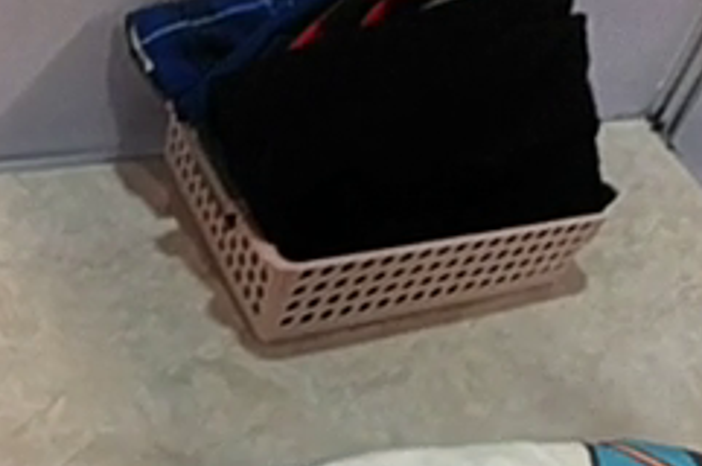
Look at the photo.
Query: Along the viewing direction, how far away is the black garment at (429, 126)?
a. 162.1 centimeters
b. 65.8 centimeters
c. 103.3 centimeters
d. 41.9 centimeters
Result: b
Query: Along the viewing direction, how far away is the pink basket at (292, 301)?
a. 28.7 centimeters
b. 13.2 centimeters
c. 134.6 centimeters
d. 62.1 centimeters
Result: d
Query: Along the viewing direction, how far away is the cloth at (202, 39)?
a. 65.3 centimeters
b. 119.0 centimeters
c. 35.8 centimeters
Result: a
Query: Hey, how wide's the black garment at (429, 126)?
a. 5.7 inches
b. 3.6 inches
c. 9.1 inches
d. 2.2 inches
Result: a
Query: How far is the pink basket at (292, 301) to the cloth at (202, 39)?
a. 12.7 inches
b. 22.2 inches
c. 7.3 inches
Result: c
